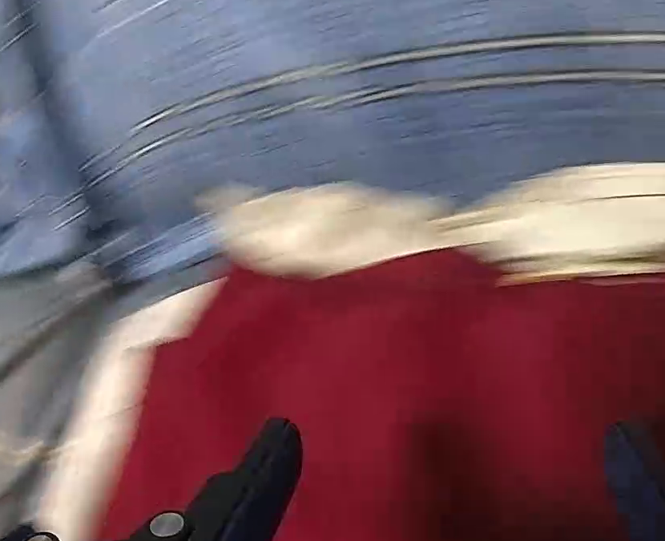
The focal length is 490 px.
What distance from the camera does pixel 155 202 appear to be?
363 mm

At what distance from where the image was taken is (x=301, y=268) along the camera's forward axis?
0.27 metres

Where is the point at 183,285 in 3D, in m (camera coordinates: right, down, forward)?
(-0.116, 0.011, 0.372)

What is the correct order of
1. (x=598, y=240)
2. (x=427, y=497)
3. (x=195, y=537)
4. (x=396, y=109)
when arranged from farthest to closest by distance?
(x=396, y=109), (x=598, y=240), (x=427, y=497), (x=195, y=537)

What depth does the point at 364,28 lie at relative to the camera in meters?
0.21

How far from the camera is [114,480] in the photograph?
21.2 cm

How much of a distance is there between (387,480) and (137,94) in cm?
28.4

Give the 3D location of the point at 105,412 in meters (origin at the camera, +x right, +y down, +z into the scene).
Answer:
(-0.159, 0.092, 0.303)

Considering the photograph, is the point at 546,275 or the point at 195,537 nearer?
the point at 195,537

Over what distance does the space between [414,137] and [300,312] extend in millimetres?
97

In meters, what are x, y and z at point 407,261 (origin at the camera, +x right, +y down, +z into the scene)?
(0.033, -0.004, 0.214)

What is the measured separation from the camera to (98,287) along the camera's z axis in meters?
0.39

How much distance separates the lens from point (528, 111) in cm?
19.2

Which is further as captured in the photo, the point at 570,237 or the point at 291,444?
the point at 570,237

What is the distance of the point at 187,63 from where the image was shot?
26.8 cm

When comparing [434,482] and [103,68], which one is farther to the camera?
[103,68]

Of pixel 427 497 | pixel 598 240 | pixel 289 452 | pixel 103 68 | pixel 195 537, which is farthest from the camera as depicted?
pixel 103 68

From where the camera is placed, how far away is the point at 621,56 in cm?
15.7

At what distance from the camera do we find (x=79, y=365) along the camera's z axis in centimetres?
36.7

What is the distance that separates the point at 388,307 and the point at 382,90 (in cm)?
10.1

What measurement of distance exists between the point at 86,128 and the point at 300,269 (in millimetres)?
239

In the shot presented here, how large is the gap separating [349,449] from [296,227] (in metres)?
0.15
